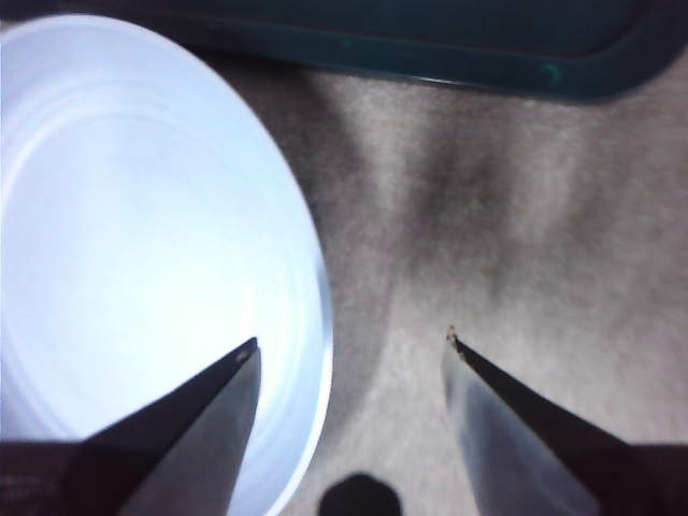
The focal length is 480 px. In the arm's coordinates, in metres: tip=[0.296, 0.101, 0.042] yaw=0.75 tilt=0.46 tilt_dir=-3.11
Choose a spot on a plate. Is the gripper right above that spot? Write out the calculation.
Plate: pixel (161, 246)
Where the gripper would land: (384, 326)
Error right in the image: about -0.088 m
Error up in the image: about 0.024 m
Image right, in the arm's axes = (cos(yaw), sin(yaw)) = (cos(0.75), sin(0.75)) = (0.732, 0.682)
Image up, in the arm's axes = (-sin(yaw), cos(yaw)) = (-0.682, 0.732)
Move = error right * image right + error up * image up = -0.088 * (0.732, 0.682) + 0.024 * (-0.682, 0.732) = (-0.081, -0.042) m
Target = tip + move = (0.296, 0.101) + (-0.081, -0.042) = (0.215, 0.059) m
Length of the move = sqrt((-0.081)^2 + (-0.042)^2) = 0.091 m
Lined up (within 0.02 m)? 0.091 >= 0.02, so no
